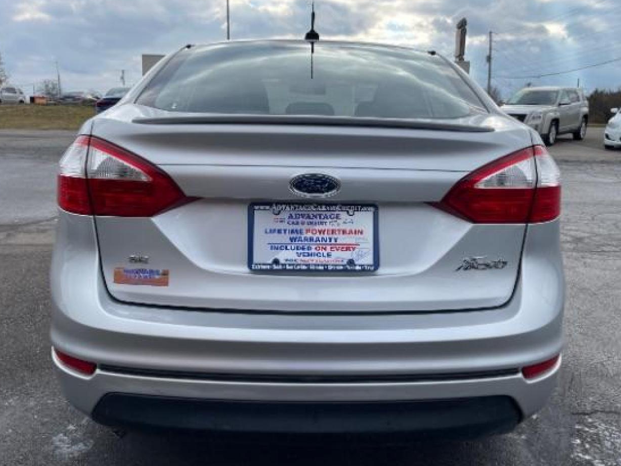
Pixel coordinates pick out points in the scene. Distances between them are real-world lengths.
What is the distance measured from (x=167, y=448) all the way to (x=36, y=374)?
3.66 ft

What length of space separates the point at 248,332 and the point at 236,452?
1028 millimetres

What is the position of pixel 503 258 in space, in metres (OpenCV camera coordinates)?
(0.65, 0.09, 2.22)

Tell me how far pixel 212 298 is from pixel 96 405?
0.55m

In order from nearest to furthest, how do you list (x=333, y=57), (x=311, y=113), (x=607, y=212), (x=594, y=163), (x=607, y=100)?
(x=311, y=113) < (x=333, y=57) < (x=607, y=212) < (x=594, y=163) < (x=607, y=100)

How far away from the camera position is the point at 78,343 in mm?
2193

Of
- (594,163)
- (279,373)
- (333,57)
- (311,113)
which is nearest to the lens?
(279,373)

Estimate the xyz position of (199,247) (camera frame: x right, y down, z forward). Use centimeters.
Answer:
(-36, 5, 215)

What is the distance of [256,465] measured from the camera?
278 centimetres

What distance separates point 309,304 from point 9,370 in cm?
232

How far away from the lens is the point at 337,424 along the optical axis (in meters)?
2.12

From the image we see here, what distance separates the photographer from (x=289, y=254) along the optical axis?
215 centimetres

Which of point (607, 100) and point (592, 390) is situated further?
point (607, 100)

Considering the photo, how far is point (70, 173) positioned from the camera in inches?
88.5

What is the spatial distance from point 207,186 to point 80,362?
28.6 inches

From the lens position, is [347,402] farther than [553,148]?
No

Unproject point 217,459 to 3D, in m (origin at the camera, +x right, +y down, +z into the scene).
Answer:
(-0.40, 0.96, 2.84)

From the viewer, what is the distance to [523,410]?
2252mm

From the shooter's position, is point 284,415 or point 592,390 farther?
point 592,390

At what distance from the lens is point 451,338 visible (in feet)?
6.92

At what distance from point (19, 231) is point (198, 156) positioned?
217 inches

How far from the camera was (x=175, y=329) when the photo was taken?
209cm

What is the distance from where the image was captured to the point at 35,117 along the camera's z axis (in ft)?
94.5
